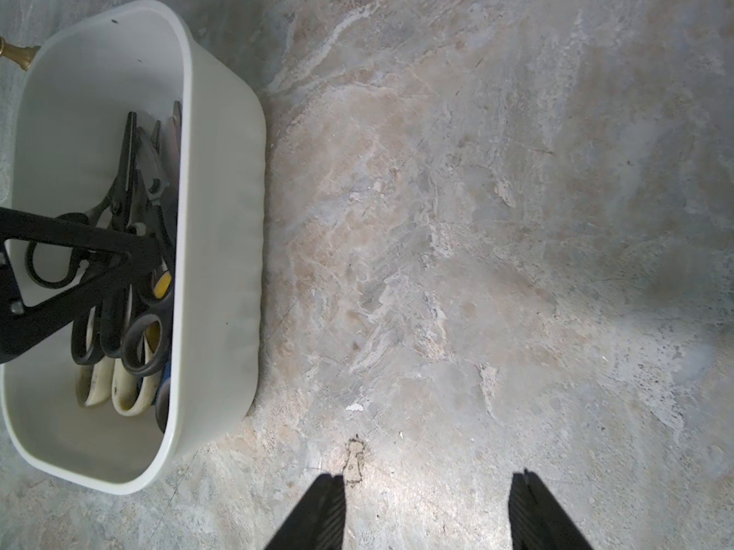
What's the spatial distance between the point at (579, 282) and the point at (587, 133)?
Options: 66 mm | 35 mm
66 mm
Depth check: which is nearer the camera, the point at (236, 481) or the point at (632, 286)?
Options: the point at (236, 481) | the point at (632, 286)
the point at (632, 286)
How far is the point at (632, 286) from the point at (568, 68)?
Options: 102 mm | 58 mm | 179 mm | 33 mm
102 mm
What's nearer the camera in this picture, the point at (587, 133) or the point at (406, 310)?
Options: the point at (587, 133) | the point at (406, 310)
the point at (587, 133)
